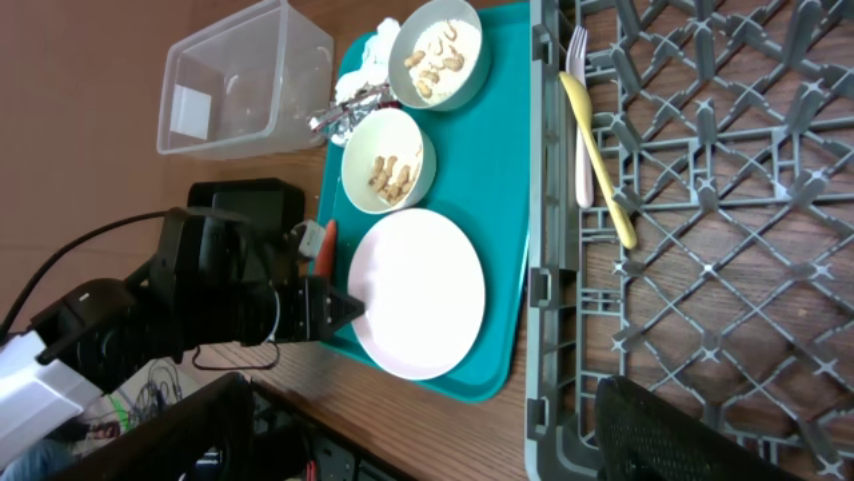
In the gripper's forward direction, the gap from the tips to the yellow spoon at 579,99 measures 11.7 in.
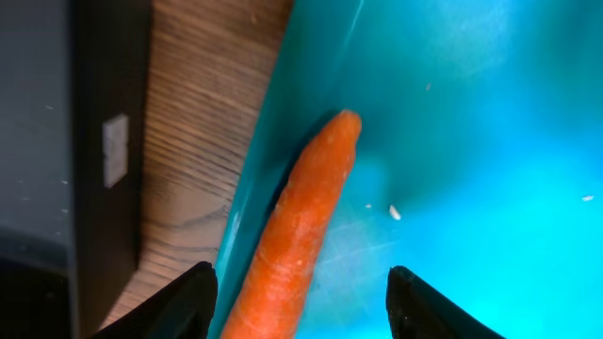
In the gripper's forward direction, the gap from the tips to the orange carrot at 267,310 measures 0.2 in.
